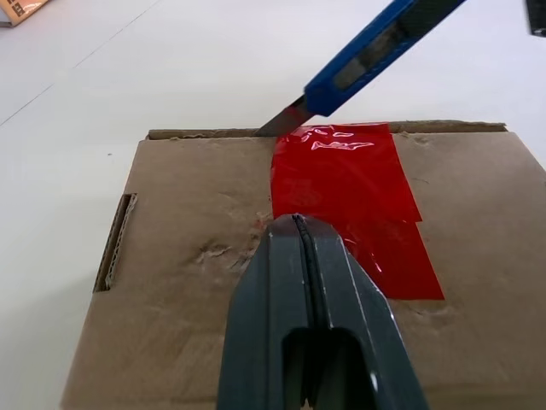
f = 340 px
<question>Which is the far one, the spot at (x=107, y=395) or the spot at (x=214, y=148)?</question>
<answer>The spot at (x=214, y=148).</answer>
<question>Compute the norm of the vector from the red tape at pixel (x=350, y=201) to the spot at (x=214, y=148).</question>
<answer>56 millimeters.</answer>
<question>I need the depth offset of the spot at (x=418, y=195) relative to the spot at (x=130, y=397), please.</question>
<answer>41 millimeters.</answer>
